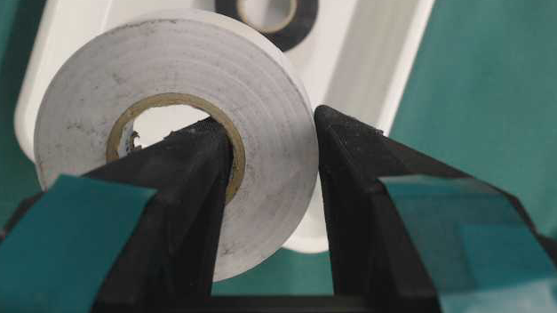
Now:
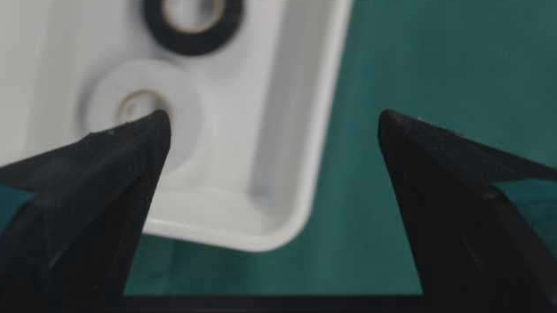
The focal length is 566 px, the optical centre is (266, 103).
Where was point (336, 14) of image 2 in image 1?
[411, 36]
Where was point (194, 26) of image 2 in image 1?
[264, 25]
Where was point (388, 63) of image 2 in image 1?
[447, 84]
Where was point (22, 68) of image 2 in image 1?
[85, 43]
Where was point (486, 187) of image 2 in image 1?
on the gripper
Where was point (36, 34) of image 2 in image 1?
[102, 11]
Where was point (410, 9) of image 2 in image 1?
[476, 34]
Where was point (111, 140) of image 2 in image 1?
on the gripper
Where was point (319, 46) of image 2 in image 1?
[388, 63]
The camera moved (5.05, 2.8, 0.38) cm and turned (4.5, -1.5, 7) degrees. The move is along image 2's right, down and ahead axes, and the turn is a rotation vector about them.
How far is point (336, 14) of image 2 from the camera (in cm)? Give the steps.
Match in image 1: (411, 36)
Lens distortion: small
Without the rotation = (411, 36) rotated by (-4.5, 1.5, -7) degrees = (419, 62)
Disparity in x = 419 - 336 = 83 px
Pixels from centre = 419 - 266 = 153 px
Depth = (focal length × move right - pixels from centre × move ahead) / disparity = (566 × 5.05 - 153 × 0.38) / 83 = (2858.3 - 58.14) / 83 = 2800.16 / 83 = 33.7 cm
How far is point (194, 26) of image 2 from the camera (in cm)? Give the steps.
Match in image 1: (264, 25)
Lens distortion: small
Without the rotation = (264, 25) rotated by (-4.5, 1.5, -7) degrees = (272, 70)
Disparity in x = 272 - 194 = 78 px
Pixels from centre = 272 - 266 = 6 px
Depth = (focal length × move right - pixels from centre × move ahead) / disparity = (566 × 5.05 - 6 × 0.38) / 78 = (2858.3 - 2.28) / 78 = 2856.02 / 78 = 36.6 cm
